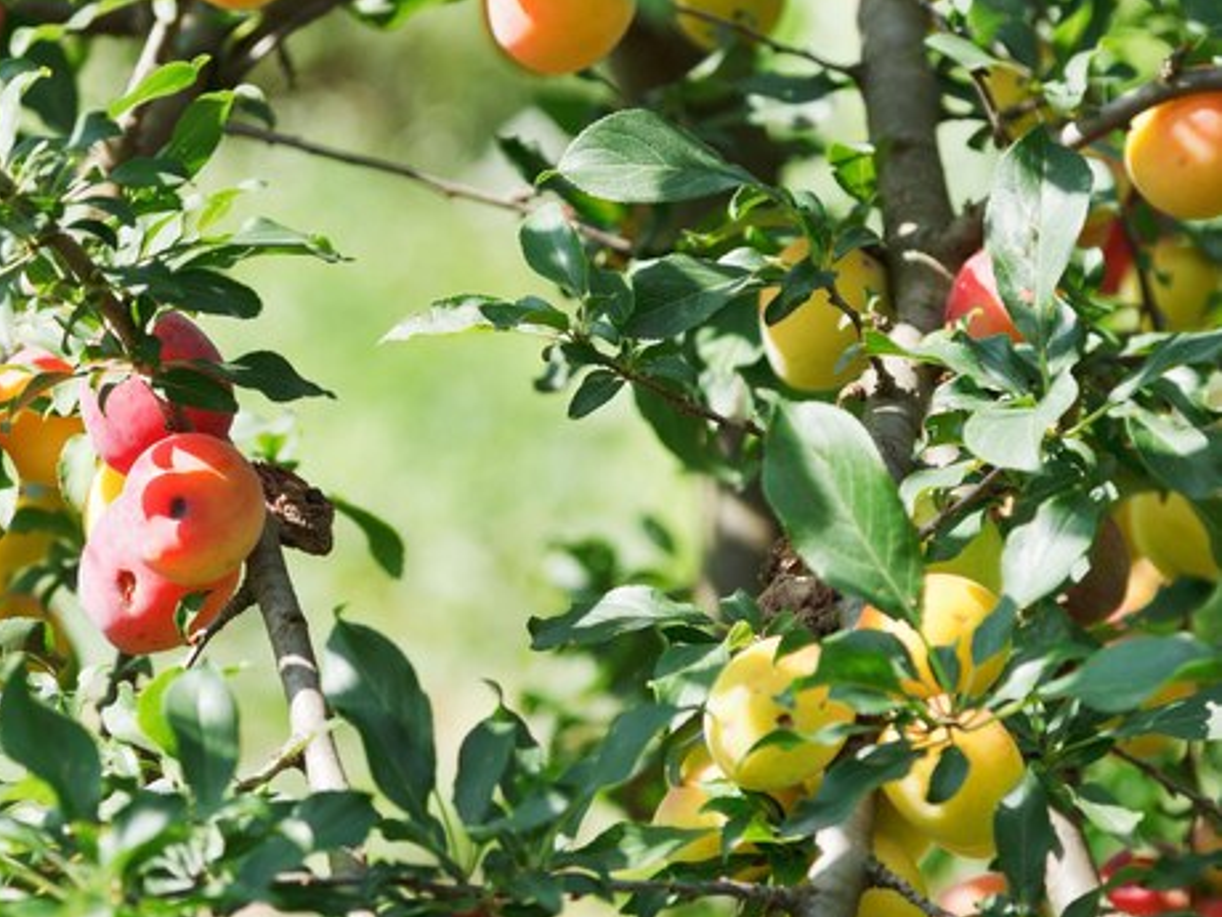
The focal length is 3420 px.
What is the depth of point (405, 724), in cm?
76.0
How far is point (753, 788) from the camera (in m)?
0.791
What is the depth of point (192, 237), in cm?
84.5
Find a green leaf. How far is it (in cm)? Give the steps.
Location: (843, 506)
Edges: (782, 402), (912, 620)
Size in pixels = sqrt((912 - 782)^2 + (620 - 402)^2) = 254 px
Real size: about 5.6 cm
Depth = focal length * real size / size in pixels = 3420 * 5.6 / 254 = 75.4 cm
